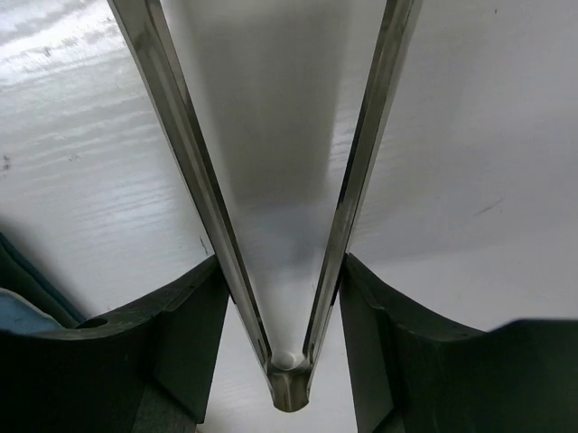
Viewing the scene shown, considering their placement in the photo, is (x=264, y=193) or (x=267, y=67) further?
(x=264, y=193)

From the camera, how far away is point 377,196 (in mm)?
141

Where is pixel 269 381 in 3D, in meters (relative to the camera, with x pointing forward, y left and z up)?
(0.187, 0.015, -0.089)

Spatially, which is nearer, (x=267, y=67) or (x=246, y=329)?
(x=267, y=67)

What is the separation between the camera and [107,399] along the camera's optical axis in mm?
60

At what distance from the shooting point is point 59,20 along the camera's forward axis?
0.09 meters

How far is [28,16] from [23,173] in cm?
4.9

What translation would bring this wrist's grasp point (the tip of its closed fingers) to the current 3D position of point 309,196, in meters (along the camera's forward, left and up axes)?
(-0.013, -0.011, 0.026)

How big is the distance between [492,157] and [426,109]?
0.125ft

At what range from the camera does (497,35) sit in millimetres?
111

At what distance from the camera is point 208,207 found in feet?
0.37

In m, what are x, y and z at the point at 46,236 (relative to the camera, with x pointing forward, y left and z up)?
(0.130, 0.093, -0.008)

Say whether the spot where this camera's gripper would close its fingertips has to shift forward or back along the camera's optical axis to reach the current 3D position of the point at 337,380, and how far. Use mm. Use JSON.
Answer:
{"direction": "forward", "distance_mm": 74}

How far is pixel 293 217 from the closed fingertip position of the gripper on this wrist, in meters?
0.02

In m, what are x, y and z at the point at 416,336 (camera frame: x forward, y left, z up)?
(0.061, -0.021, -0.021)

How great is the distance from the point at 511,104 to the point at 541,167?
37mm

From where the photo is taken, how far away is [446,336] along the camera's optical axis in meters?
0.06

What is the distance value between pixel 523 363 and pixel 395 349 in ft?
0.11

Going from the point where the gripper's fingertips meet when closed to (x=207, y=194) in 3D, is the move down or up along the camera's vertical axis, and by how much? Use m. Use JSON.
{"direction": "up", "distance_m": 0.025}

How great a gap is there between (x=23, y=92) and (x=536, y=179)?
0.613 ft

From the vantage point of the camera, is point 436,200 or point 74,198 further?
point 436,200

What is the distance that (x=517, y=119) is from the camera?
0.13m

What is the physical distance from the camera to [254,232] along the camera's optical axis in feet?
0.47

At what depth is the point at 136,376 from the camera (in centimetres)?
6.7

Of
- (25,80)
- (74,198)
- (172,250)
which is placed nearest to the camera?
(25,80)

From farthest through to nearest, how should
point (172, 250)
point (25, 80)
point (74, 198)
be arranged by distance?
1. point (172, 250)
2. point (74, 198)
3. point (25, 80)

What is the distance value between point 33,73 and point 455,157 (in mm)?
141
